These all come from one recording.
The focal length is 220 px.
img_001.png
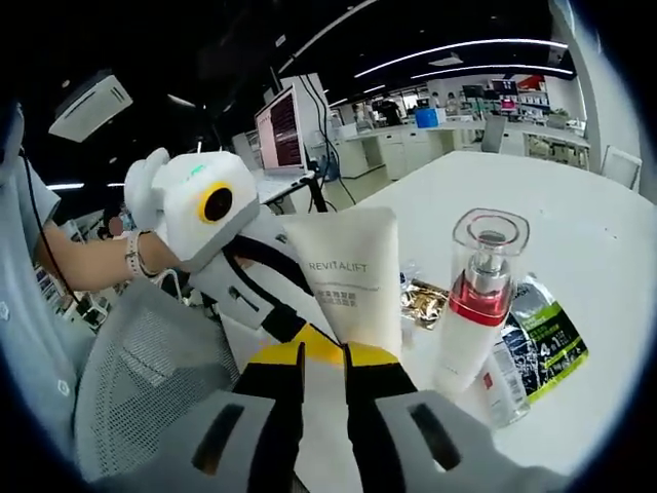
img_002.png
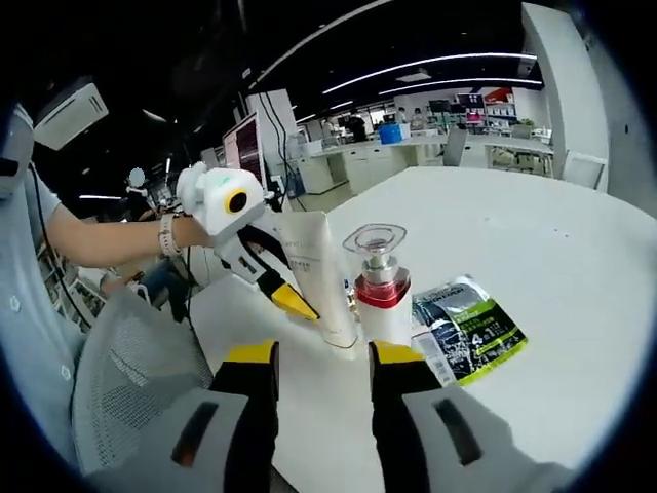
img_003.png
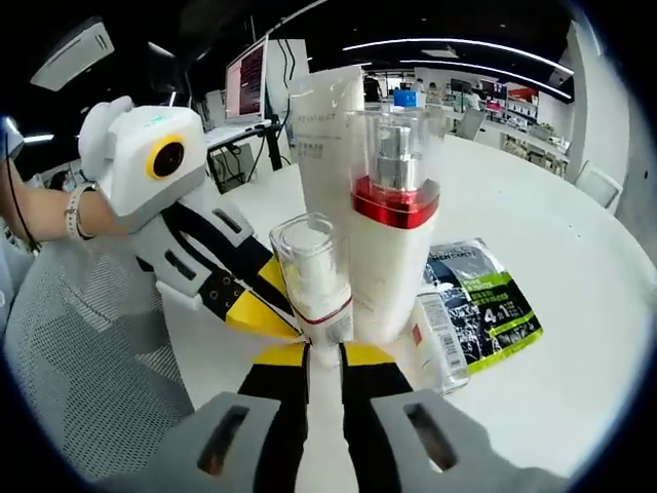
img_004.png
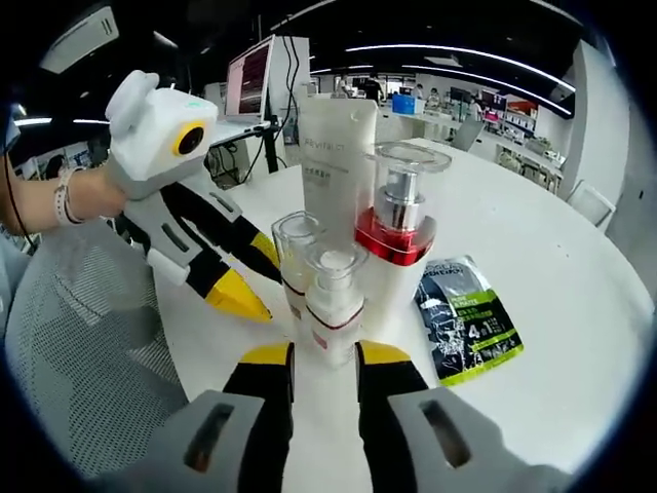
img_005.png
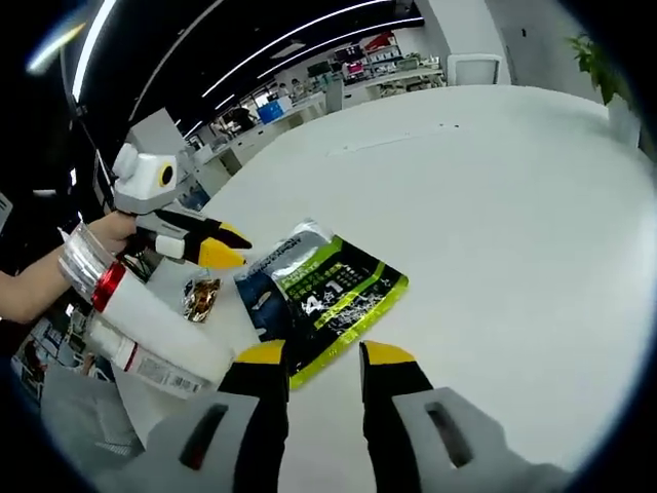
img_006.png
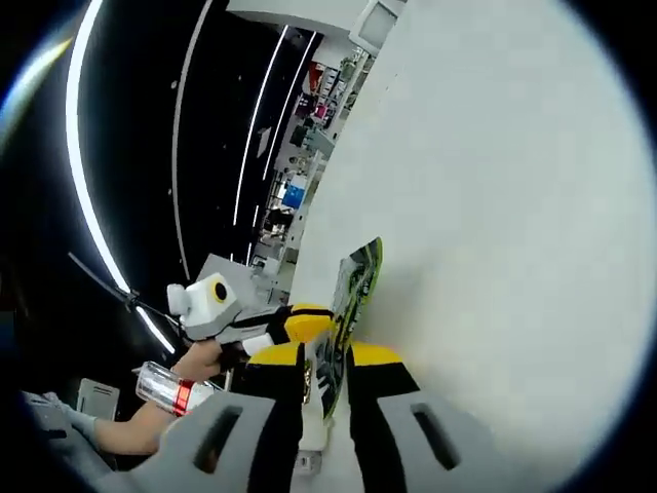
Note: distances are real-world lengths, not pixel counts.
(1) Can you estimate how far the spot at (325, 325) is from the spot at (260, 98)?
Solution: around 191.7 inches
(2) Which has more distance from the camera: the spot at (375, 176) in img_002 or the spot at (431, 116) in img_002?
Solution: the spot at (431, 116) in img_002
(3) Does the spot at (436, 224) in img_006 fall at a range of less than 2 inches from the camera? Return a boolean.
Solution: false
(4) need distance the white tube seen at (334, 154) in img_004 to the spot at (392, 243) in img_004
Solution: around 2.2 inches
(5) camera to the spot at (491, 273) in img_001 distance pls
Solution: around 3.2 inches
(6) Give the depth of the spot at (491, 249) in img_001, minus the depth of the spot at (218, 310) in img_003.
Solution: -1.4 inches
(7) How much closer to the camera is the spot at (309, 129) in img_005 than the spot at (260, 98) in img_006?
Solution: 113.7 inches
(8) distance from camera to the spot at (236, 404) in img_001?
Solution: around 2.0 inches
